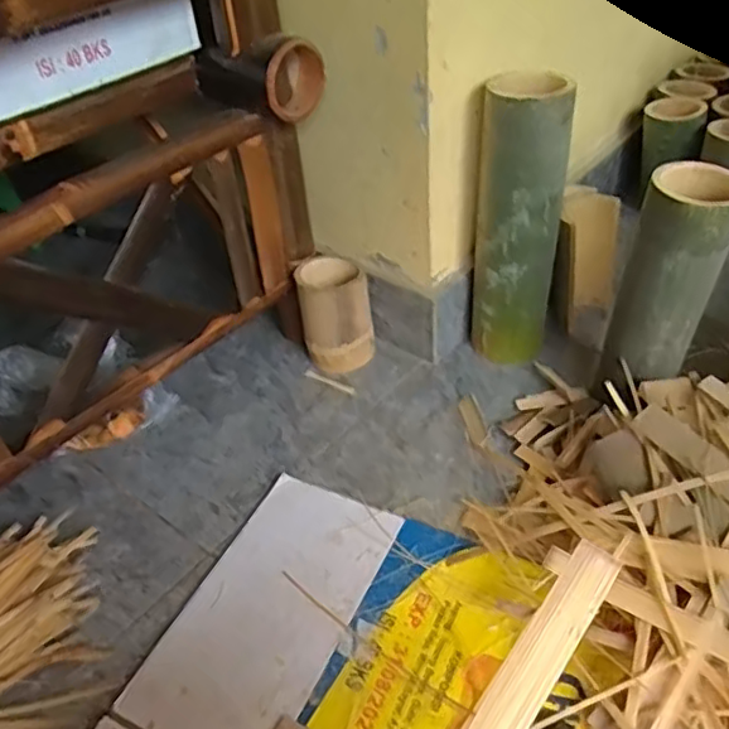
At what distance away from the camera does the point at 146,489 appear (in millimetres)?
770

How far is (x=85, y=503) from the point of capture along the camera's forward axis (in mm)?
765

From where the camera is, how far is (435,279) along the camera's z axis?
0.847m

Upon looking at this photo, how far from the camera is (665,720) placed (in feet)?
1.681

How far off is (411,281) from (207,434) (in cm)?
30.7

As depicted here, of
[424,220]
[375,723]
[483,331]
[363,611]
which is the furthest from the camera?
[483,331]

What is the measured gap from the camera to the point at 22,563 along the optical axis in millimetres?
641

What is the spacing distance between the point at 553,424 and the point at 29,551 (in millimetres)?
547

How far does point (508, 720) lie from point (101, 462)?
23.22 inches

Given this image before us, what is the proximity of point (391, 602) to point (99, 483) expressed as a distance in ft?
1.181

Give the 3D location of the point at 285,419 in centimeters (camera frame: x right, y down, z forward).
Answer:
(-9.4, 6.5, 84.0)

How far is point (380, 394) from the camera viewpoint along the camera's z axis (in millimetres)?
860

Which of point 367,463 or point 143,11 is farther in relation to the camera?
point 367,463

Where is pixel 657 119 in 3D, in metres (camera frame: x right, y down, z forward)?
(0.438, -0.366, 1.053)

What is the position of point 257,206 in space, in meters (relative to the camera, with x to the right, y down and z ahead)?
(-0.119, -0.177, 0.789)

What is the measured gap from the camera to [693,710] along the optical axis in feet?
1.680

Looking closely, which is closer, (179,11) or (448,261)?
(179,11)

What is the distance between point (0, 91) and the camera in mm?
601

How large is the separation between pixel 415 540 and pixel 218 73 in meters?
0.543

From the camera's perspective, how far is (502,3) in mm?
769

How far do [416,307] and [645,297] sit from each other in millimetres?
277

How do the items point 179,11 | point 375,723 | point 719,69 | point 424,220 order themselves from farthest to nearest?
1. point 719,69
2. point 424,220
3. point 179,11
4. point 375,723

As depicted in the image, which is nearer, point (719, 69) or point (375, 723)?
point (375, 723)
